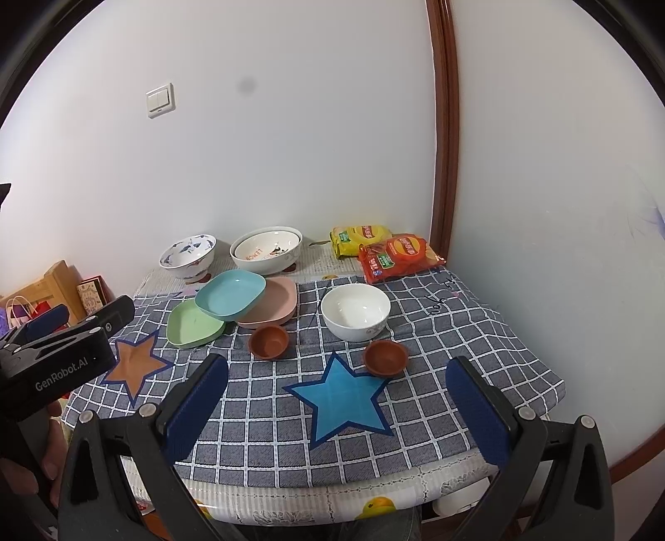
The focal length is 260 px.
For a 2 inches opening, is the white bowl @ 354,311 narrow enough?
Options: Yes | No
No

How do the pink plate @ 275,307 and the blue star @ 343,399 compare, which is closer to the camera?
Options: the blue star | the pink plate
the blue star

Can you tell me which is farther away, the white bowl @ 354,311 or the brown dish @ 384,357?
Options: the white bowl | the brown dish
the white bowl

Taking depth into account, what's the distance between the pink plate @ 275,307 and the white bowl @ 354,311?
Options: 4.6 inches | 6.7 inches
6.7 inches

